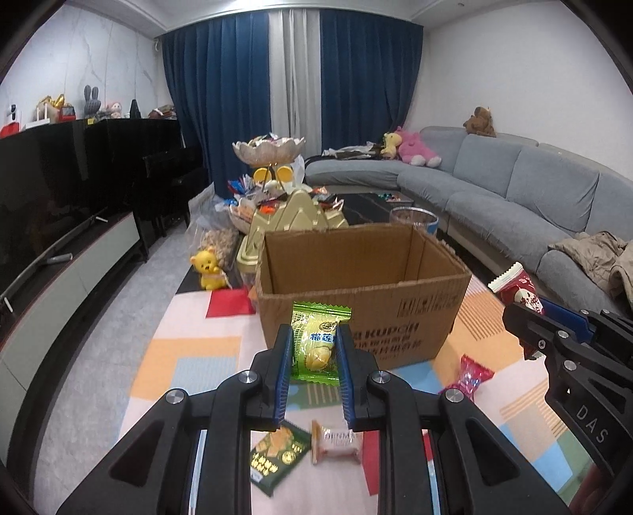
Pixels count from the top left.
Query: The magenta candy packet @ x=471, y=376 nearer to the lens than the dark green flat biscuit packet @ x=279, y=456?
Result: No.
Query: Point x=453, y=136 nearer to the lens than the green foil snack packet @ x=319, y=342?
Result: No.
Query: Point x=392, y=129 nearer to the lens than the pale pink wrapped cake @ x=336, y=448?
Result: No.
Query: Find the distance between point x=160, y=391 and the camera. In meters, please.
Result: ~0.266 m.
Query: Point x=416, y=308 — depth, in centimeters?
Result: ~23.8 cm.
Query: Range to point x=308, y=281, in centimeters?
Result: ~37.6 cm.
